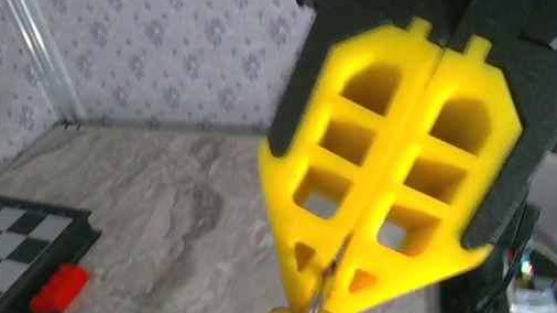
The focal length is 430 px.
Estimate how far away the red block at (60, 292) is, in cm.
51.3
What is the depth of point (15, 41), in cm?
79.6
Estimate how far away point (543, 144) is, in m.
0.080
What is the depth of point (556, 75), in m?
0.079
